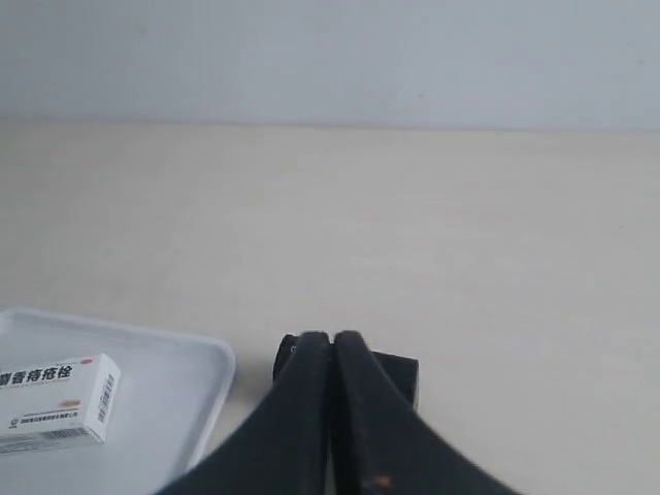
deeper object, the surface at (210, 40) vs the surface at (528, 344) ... the surface at (210, 40)
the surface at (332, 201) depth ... 55 cm
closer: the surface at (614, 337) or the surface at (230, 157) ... the surface at (614, 337)
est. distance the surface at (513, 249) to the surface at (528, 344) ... 10 cm
